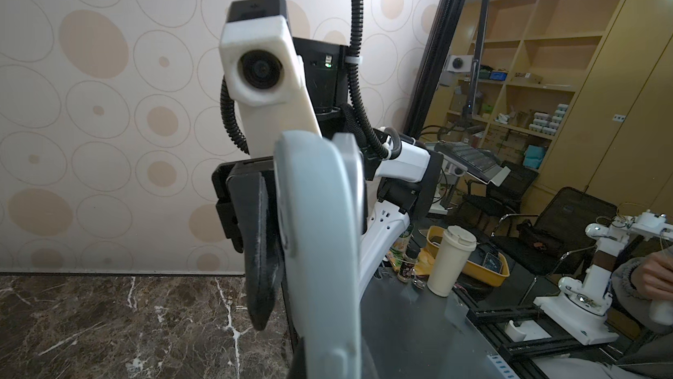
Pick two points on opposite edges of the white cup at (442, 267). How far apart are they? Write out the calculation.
Physical size ~ 19.8 cm
Endpoints: (430, 289), (465, 230)
Apparent size = sqrt((465 - 430)**2 + (289 - 230)**2) = 69 px
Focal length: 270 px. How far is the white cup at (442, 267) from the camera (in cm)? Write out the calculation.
Depth = focal length * physical size / apparent size = 270 * 19.8 / 69 = 77.5 cm
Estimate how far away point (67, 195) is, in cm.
58.3
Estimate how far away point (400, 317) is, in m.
0.695
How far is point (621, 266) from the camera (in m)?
0.742
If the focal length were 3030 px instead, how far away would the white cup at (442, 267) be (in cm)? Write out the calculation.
Depth = focal length * physical size / apparent size = 3030 * 19.8 / 69 = 869.5 cm
